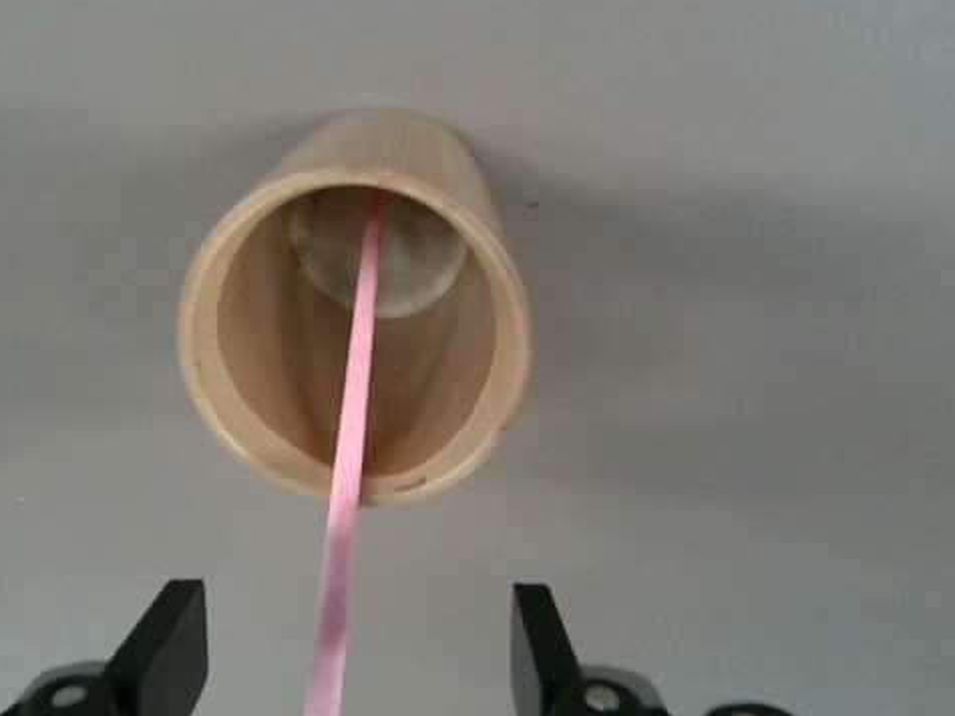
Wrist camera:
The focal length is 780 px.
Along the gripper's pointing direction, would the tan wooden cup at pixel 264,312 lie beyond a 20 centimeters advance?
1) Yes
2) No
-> 2) No
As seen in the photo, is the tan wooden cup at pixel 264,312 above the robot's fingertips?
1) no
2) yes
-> 2) yes
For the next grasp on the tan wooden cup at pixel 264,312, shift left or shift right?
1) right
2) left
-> 2) left
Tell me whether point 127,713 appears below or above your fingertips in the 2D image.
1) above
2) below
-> 2) below
